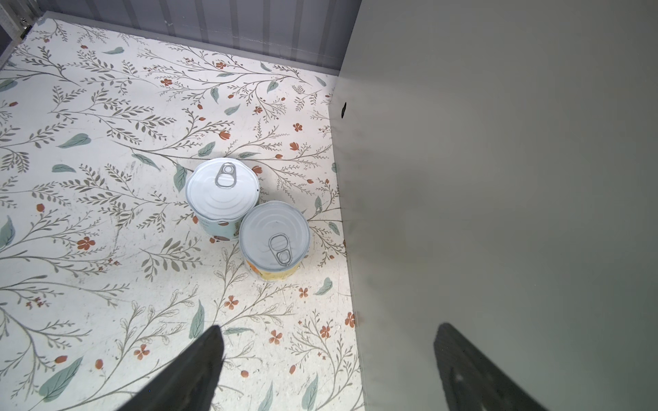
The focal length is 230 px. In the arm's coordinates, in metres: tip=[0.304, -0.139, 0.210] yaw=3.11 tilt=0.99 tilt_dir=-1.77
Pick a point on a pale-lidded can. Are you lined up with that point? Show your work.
Pale-lidded can: pixel (222, 189)
Spot straight below the gripper: (284, 341)
Offset right in the image ~ -0.083 m
Offset up in the image ~ 0.137 m
Image right, in the arm's axes = (cos(yaw), sin(yaw)) = (cos(3.11), sin(3.11)) = (-1.000, 0.032)
Image up, in the arm's axes = (-sin(yaw), cos(yaw)) = (-0.032, -1.000)
Move = offset right * image right + offset up * image up = -0.083 * (-1.000, 0.032) + 0.137 * (-0.032, -1.000) = (0.079, -0.140) m
Goal = tip + move = (0.304, -0.139) + (0.079, -0.140) = (0.383, -0.279) m
Distance to move = sqrt(0.079**2 + (-0.140)**2) = 0.161 m
Lined up (within 0.02 m)? 0.161 >= 0.02, so no
